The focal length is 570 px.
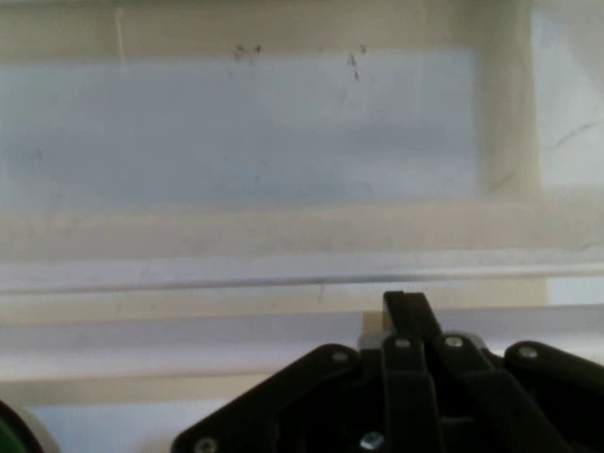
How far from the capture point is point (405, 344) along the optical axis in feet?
0.443

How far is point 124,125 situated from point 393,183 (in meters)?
0.173

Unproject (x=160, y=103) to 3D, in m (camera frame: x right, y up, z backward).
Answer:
(-0.091, 0.080, -0.371)

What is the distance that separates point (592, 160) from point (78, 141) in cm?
31.6

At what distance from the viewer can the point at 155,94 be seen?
1.225ft

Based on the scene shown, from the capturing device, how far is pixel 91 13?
1.286 feet

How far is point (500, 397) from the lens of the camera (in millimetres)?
107

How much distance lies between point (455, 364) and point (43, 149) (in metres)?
0.317

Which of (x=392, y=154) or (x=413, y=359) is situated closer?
(x=413, y=359)

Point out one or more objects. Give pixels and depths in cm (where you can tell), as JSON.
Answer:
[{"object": "door pane", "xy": [263, 122], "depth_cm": 36.5}, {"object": "closed linkage", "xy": [409, 360], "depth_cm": 12.7}, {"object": "handle", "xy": [282, 275]}]

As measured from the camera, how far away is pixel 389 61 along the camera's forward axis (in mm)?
377

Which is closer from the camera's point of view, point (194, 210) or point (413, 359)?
point (413, 359)

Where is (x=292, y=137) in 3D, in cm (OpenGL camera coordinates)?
(-0.6, 5.6, -36.2)

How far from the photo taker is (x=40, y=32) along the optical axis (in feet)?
1.276

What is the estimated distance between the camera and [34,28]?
0.390 metres

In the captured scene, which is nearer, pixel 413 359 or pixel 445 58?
pixel 413 359

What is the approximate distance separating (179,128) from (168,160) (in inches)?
0.91

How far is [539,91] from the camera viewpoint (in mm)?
367
